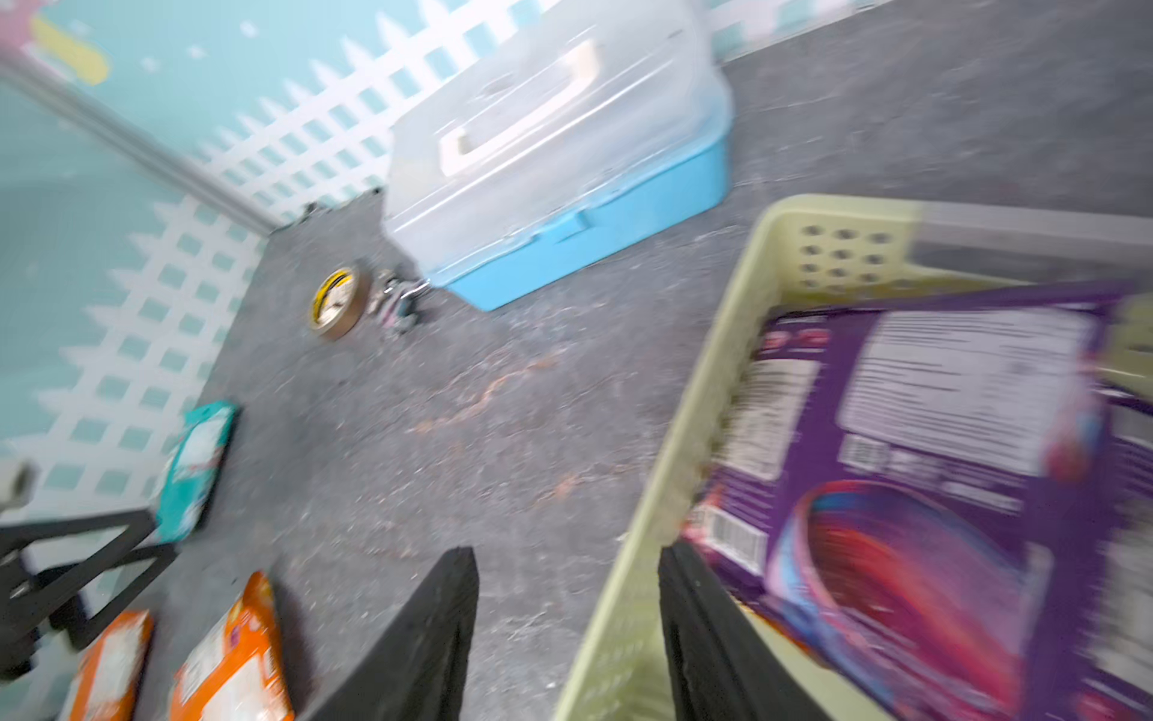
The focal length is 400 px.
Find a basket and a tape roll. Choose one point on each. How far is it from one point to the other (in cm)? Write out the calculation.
Basket: at (835, 249), depth: about 21.6 cm
Tape roll: at (342, 294), depth: about 53.0 cm
Difference across the image: about 43.9 cm
Depth difference = 53.0 - 21.6 = 31.4 cm
Total distance = sqrt(difference across the image^2 + depth difference^2) = sqrt(43.9^2 + 31.4^2) = 54.0 cm
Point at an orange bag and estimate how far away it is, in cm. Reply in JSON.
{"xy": [230, 677], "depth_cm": 35.4}
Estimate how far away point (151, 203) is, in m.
0.658
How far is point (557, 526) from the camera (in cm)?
29.4
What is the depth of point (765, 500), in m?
0.185
